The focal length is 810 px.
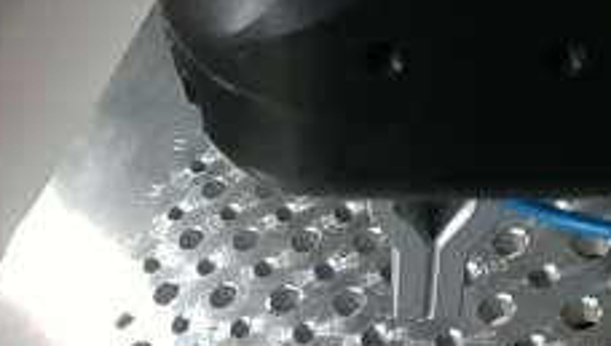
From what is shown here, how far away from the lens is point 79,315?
0.250 metres

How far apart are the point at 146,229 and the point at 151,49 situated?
97 mm

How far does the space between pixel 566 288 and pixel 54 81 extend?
5.621 ft

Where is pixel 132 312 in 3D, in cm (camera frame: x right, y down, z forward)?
(-5.1, 4.1, 24.2)

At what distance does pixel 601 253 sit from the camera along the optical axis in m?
0.195

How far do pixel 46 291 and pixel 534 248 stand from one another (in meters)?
0.153

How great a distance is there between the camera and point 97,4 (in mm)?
1938

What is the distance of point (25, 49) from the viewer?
1919 mm

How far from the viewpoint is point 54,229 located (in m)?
0.281

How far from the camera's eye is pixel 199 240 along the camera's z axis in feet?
0.829

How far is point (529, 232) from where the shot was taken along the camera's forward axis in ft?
0.676

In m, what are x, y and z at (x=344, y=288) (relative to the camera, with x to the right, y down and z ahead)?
(0.010, 0.031, 0.218)

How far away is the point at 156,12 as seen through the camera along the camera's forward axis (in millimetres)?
350

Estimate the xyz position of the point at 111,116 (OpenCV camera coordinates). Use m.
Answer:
(-0.072, -0.020, 0.313)

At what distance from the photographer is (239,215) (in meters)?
0.252

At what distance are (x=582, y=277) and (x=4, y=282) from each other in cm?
18.5

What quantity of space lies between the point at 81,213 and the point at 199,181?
0.044 m
